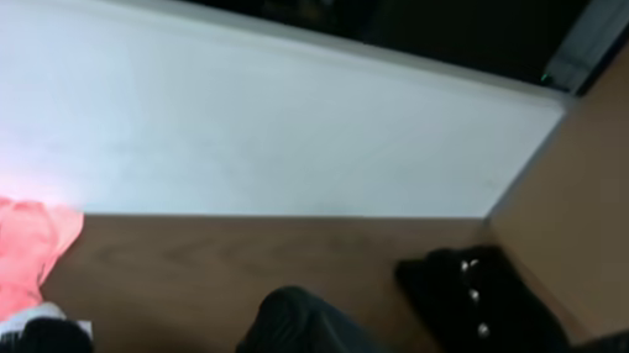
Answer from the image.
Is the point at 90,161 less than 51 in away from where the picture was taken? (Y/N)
Y
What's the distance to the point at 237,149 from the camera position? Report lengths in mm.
728
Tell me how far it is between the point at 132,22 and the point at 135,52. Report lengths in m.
0.041
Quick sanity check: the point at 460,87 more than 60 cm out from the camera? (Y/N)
Y
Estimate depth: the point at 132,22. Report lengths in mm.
538
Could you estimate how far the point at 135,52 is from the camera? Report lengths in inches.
22.1
